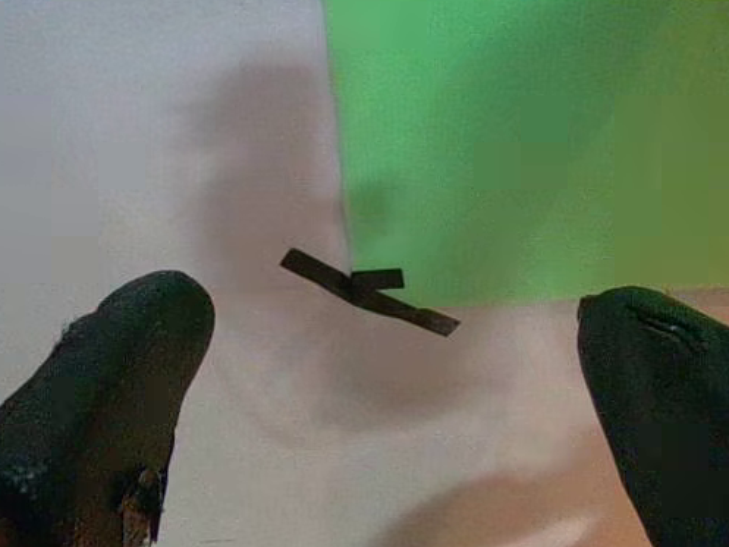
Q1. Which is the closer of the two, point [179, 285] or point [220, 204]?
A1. Point [179, 285]

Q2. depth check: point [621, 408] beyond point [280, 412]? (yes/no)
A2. No

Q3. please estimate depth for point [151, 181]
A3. 30.3 centimetres

